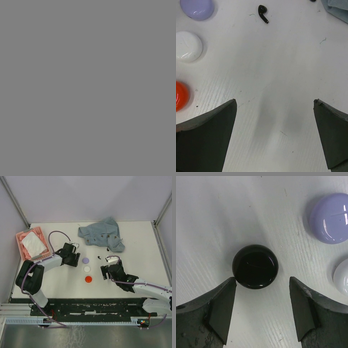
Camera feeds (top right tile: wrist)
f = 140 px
To center on the black earbud @ [262, 13], the arm must translate left.
The z-distance from the camera to the black earbud @ [262, 13] is 244 mm.
